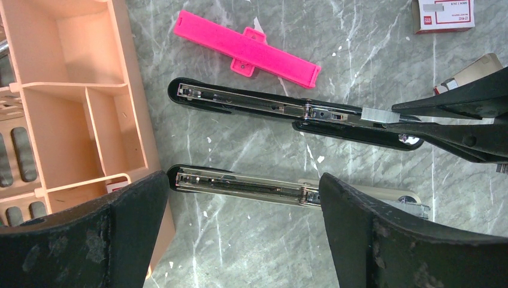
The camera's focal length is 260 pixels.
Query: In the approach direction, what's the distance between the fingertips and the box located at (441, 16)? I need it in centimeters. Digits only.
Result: 22.3
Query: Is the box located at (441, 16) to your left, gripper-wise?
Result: No
